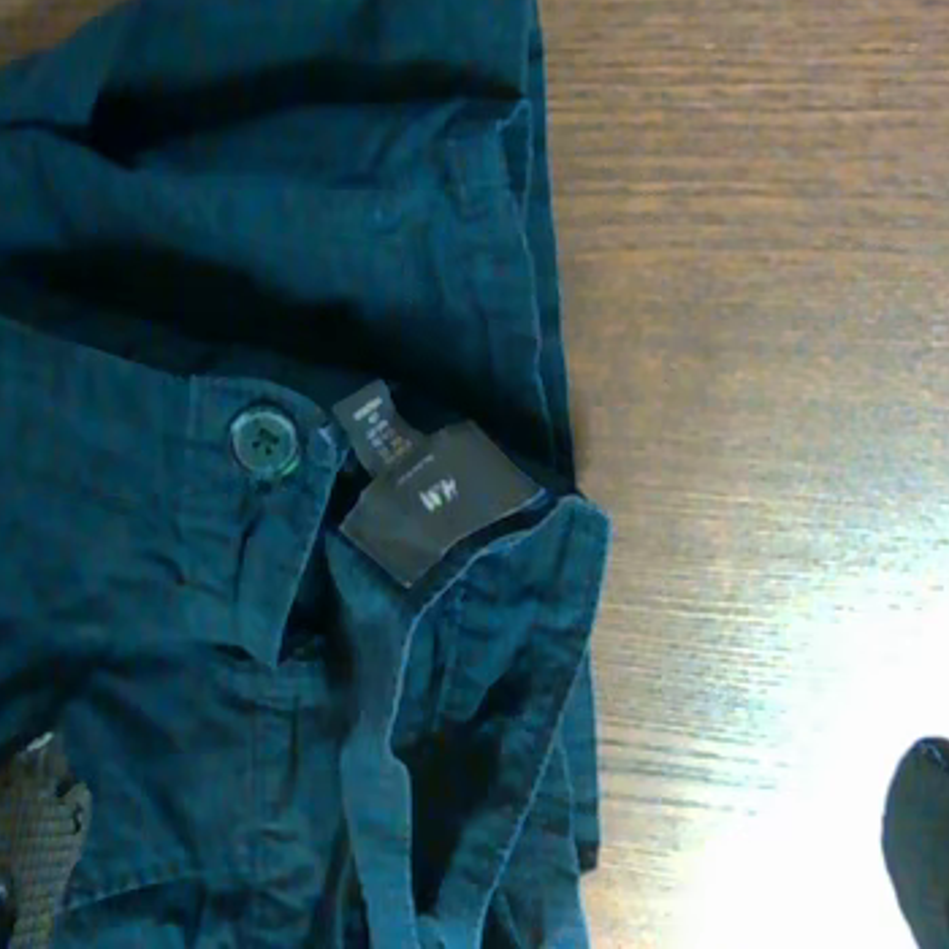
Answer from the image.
From the viewpoint of someone facing the lens, which side is the grey button at <261, 429> on when compared to the small grey tag at <454, 489>, left or right?
A. left
B. right
Answer:
B. right
If a caption for this image read 'the small grey tag at <454, 489> is on the left, the grey button at <261, 429> is on the right', would the caption contain an error?
A. no
B. yes
Answer:
B. yes
